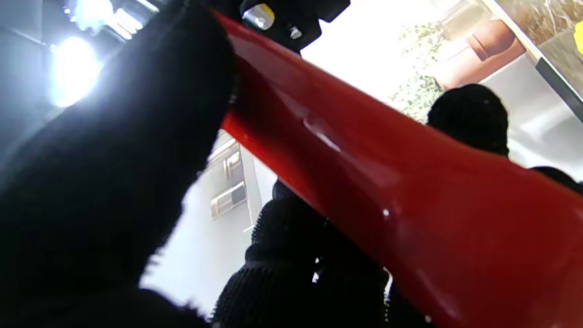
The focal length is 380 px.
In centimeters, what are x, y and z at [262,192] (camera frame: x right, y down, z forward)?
(-6.5, 6.5, 90.5)

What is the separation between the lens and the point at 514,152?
1.972ft

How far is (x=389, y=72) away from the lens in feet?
2.56

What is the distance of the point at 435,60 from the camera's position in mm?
720

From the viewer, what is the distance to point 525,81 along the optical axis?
2.033 ft

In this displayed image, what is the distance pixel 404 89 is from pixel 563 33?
0.35 m

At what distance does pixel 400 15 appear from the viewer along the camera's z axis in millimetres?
814

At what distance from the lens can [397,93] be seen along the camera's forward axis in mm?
746

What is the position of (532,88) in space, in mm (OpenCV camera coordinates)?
(402, -126, 610)

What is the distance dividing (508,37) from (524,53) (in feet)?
0.14

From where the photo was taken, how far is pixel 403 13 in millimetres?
813

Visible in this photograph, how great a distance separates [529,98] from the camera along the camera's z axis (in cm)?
60.9

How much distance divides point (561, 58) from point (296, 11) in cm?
43.1

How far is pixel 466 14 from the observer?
71.6cm

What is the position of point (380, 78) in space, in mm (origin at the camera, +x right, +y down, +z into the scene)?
(188, -179, 787)
